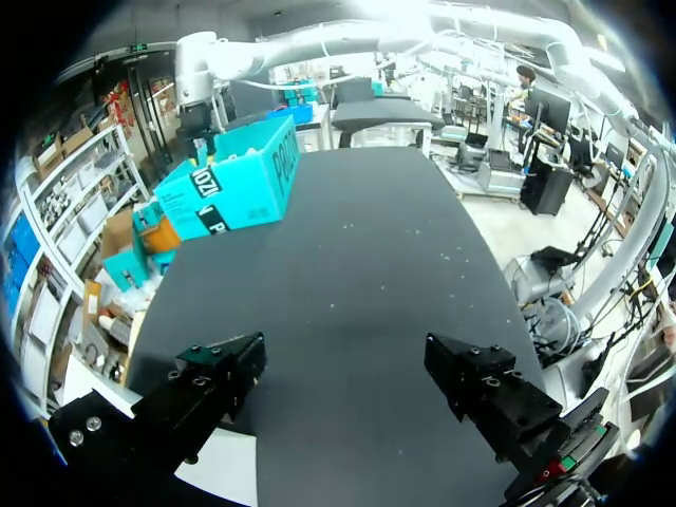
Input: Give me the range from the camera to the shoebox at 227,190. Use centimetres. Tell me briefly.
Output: Close to 37.8 centimetres.
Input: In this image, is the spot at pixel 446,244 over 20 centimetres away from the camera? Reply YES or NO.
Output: YES
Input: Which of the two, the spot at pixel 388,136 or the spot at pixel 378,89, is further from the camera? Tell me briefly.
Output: It's the spot at pixel 388,136.
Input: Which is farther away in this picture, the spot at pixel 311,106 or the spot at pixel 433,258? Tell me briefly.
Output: The farther one is the spot at pixel 311,106.
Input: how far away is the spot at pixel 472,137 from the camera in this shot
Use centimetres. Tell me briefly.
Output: I'd estimate 185.0 centimetres.
